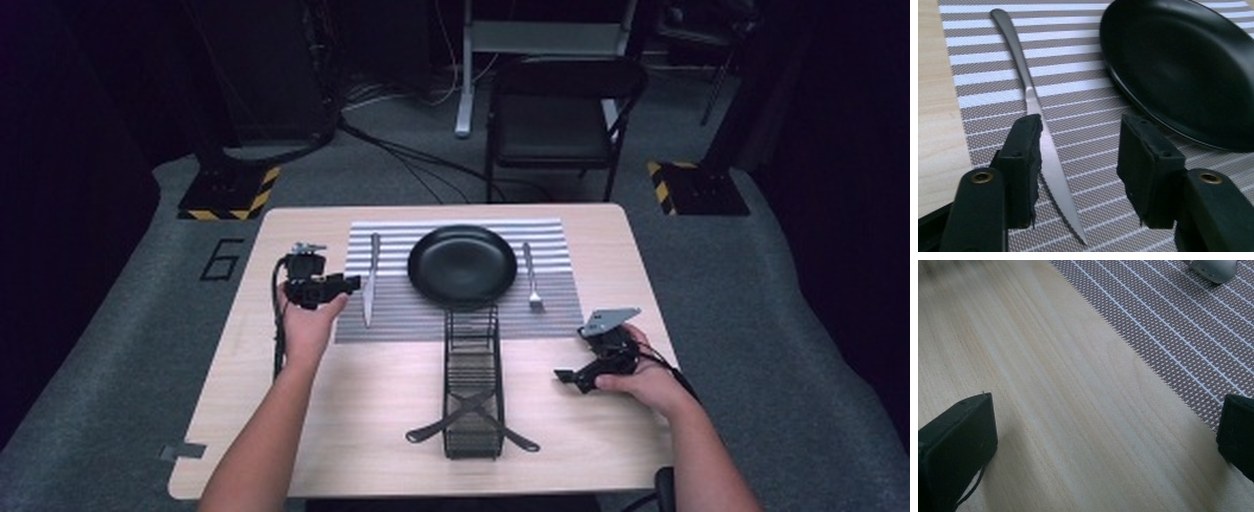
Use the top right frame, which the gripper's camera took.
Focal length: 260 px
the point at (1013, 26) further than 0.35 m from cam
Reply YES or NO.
NO
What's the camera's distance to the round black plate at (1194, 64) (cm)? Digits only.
30
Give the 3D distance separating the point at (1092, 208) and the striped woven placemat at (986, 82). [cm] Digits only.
13
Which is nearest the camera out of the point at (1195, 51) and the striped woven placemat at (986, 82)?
striped woven placemat at (986, 82)
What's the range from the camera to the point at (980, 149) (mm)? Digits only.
183
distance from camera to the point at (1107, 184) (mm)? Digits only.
202
